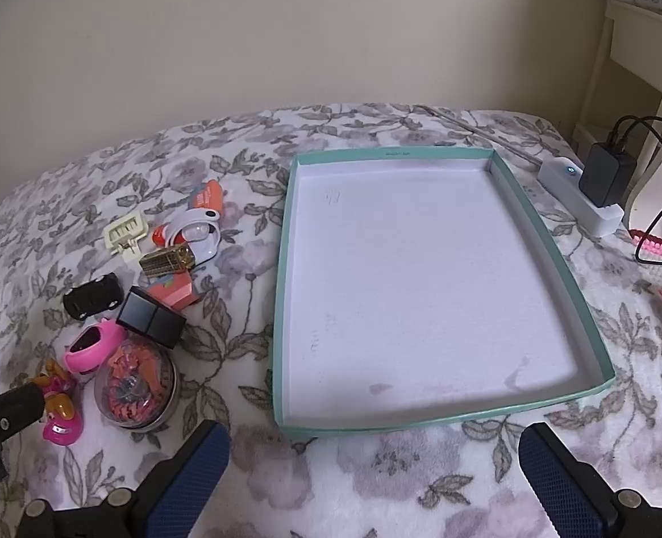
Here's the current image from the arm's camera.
Compare the depth of the power strip seen at (577, 197) and the surface at (601, 159). Which is farther? Answer in a sentence. -> As for the power strip seen at (577, 197) and the surface at (601, 159), the farther away is the power strip seen at (577, 197).
whether the surface at (124, 203) is farther from the viewer than the empty teal-rimmed tray seen at (286, 273) -> Yes.
In terms of depth, which comes first from the camera: the surface at (104, 445) or the surface at (590, 88)? Answer in a sentence. -> Of the surface at (104, 445) and the surface at (590, 88), the shallower in depth is the surface at (104, 445).
